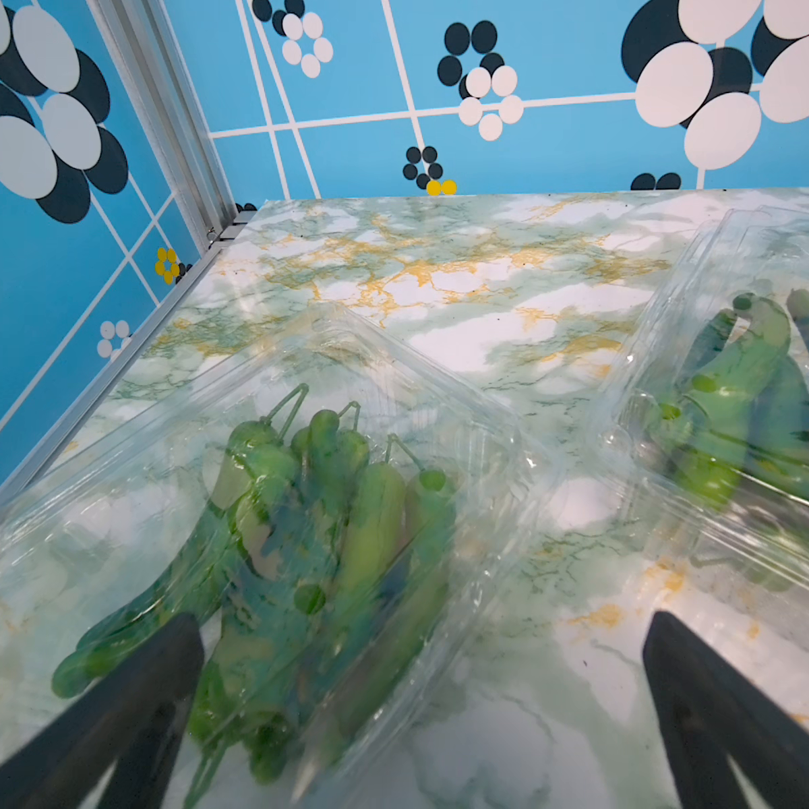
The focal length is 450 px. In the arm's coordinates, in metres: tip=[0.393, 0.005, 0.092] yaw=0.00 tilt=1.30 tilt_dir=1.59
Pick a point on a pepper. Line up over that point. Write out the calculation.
Pepper: pixel (186, 588)
Where the gripper would land: (433, 740)
Error right in the picture ≈ -0.086 m
Error up in the picture ≈ 0.037 m
Picture right, in the arm's axes = (cos(yaw), sin(yaw)) = (cos(0.00), sin(0.00)) = (1.000, 0.000)
Picture up, in the arm's axes = (-sin(yaw), cos(yaw)) = (0.000, 1.000)
Move = error right × picture right + error up × picture up = -0.086 × (1.000, 0.000) + 0.037 × (0.000, 1.000) = (-0.086, 0.037) m
Target = tip + move = (0.393, 0.005) + (-0.086, 0.037) = (0.307, 0.042) m
Distance to move = √((-0.086)² + 0.037²) = 0.094 m
Lined up to begin with (within 0.02 m)? 0.094 ≥ 0.02, so no
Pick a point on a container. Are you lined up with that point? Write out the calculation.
Container: pixel (38, 571)
Where the gripper would land: (433, 740)
Error right in the picture ≈ -0.177 m
Error up in the picture ≈ 0.062 m
Picture right, in the arm's axes = (cos(yaw), sin(yaw)) = (cos(0.00), sin(0.00)) = (1.000, 0.000)
Picture up, in the arm's axes = (-sin(yaw), cos(yaw)) = (0.000, 1.000)
Move = error right × picture right + error up × picture up = -0.177 × (1.000, 0.000) + 0.062 × (0.000, 1.000) = (-0.177, 0.062) m
Target = tip + move = (0.393, 0.005) + (-0.177, 0.062) = (0.216, 0.067) m
Distance to move = √((-0.177)² + 0.062²) = 0.188 m
Lined up (within 0.02 m)? 0.188 ≥ 0.02, so no
